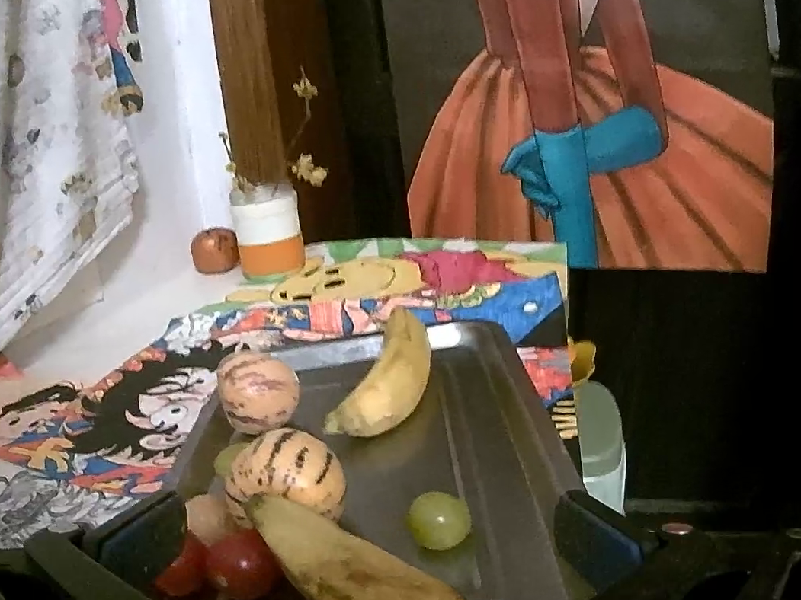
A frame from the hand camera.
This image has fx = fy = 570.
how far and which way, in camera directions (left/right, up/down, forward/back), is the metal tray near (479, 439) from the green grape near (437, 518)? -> right 1.2 inches, up 0.9 inches, forward 3.0 inches
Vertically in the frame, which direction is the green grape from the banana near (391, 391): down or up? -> down
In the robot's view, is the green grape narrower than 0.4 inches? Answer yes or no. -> no
